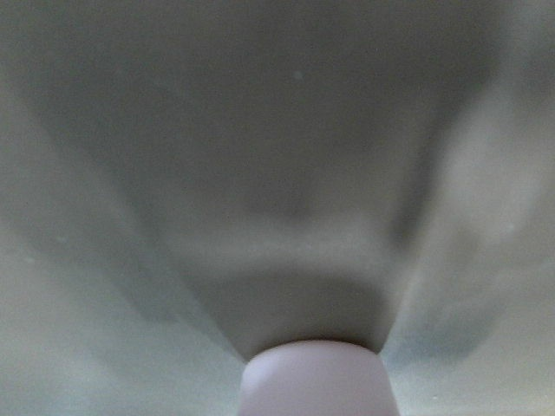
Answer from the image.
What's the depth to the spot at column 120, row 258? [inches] 4.2
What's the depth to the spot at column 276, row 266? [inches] 4.4
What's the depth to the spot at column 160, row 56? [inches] 2.6
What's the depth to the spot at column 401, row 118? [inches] 2.9
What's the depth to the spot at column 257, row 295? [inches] 4.9
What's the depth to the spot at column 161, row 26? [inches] 2.4
